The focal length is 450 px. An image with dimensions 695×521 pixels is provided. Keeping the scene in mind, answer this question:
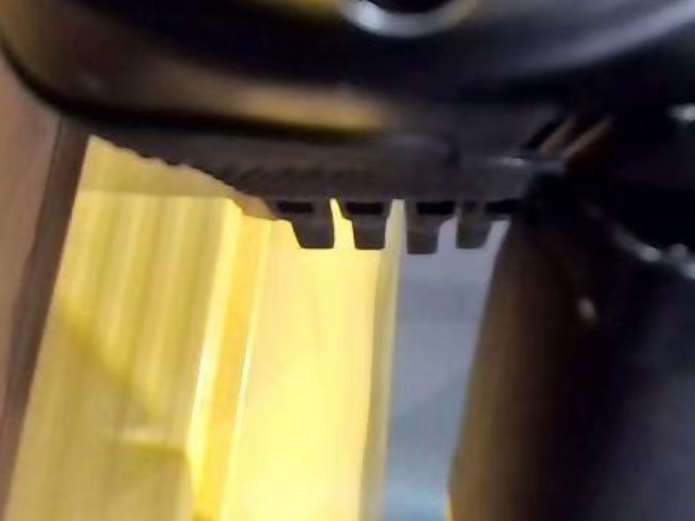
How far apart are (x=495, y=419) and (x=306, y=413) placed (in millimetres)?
128

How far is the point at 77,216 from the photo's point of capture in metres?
0.10

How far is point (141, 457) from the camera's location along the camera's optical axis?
9.0 centimetres

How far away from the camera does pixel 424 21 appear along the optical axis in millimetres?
42

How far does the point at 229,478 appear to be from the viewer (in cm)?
10.4

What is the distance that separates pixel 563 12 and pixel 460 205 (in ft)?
0.17

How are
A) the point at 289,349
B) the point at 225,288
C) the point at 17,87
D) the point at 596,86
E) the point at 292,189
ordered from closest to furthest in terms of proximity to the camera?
the point at 596,86
the point at 292,189
the point at 225,288
the point at 289,349
the point at 17,87

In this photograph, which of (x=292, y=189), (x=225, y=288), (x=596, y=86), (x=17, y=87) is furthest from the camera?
(x=17, y=87)

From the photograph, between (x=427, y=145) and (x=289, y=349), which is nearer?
(x=427, y=145)

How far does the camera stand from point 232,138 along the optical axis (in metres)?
0.05

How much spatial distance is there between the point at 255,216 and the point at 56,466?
0.214ft

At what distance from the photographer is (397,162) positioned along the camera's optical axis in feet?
0.18

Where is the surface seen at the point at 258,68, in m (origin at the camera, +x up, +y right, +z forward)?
(0.018, -0.008, 0.045)

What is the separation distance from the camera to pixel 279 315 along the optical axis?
140mm

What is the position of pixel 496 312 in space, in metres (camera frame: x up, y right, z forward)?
(-0.007, 0.020, 0.058)

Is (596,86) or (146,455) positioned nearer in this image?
(596,86)

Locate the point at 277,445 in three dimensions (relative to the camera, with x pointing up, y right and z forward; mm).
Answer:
(-58, -21, 139)

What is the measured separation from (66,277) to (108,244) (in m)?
0.01

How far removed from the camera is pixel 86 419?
93mm

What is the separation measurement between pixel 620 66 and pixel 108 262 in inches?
3.77

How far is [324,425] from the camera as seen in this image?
20.2 centimetres

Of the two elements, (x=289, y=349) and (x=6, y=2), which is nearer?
(x=6, y=2)

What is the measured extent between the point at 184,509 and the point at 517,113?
0.299 ft
